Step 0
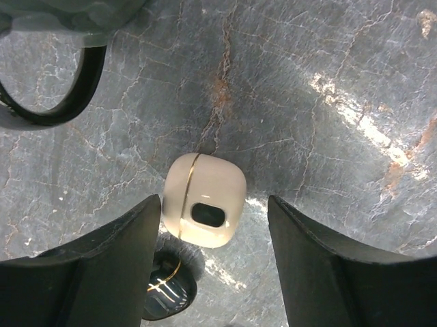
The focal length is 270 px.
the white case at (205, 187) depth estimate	14 cm
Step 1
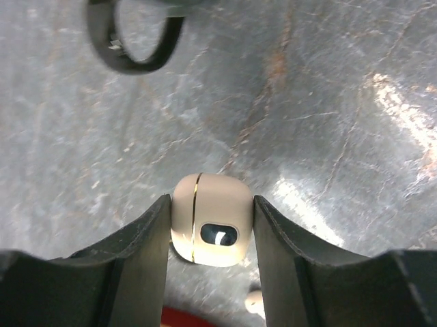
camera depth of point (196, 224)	13 cm
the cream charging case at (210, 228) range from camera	13 cm
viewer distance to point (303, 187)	18 cm
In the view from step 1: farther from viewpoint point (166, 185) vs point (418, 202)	point (166, 185)
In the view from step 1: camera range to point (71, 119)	23 cm
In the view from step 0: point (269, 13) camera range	12 cm
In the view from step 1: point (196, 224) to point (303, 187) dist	8 cm
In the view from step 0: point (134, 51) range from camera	14 cm
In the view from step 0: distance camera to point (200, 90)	14 cm
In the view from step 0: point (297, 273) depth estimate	9 cm
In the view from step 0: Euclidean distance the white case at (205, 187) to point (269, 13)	9 cm
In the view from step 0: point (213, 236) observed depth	15 cm
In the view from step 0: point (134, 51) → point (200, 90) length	4 cm
